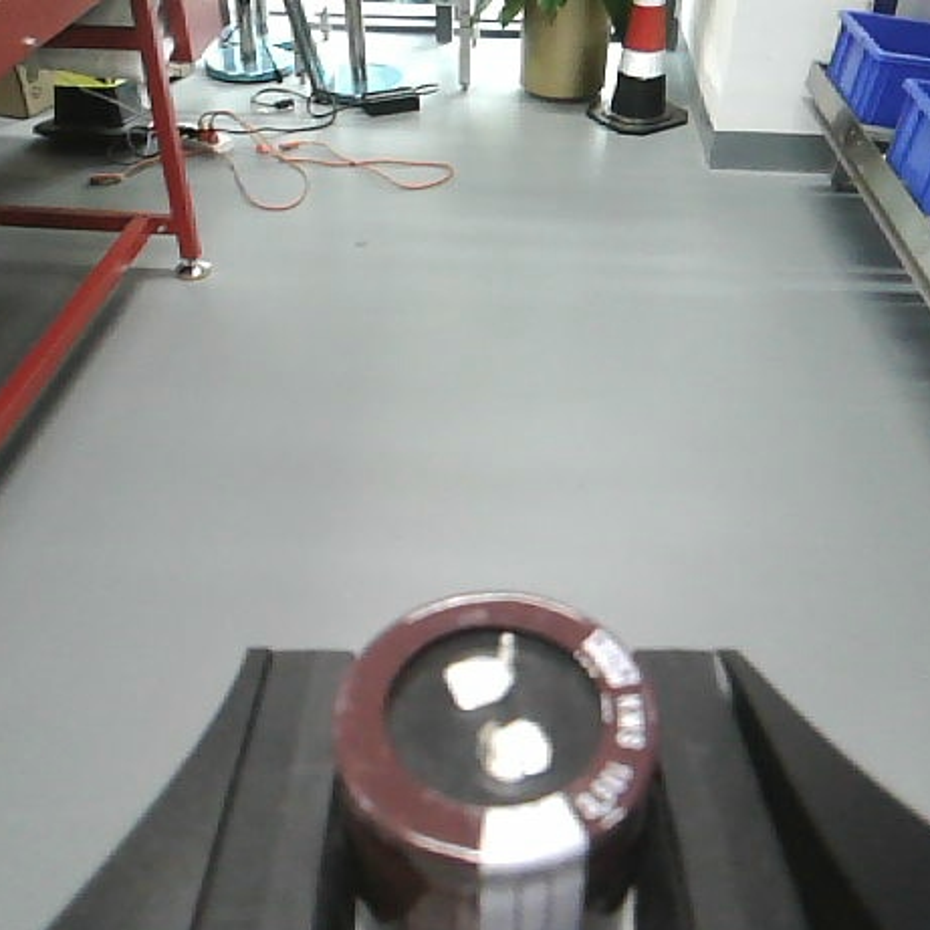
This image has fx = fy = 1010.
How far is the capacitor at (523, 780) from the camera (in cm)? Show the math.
True size ~ 3.0 cm
Endpoints: (341, 780), (650, 780)
Apparent size = 650 - 341 = 309 px
Depth = focal length * true size / apparent size = 1010 * 3.0 / 309 = 9.8 cm
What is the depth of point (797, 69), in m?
2.631
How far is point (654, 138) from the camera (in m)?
2.982
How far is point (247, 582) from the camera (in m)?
1.610
